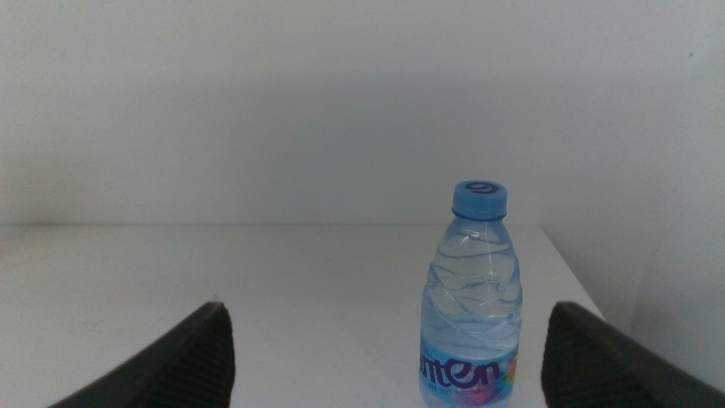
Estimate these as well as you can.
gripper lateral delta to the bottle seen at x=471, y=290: Right: 0.06 metres.
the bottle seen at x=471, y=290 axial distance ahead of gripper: 0.17 metres.
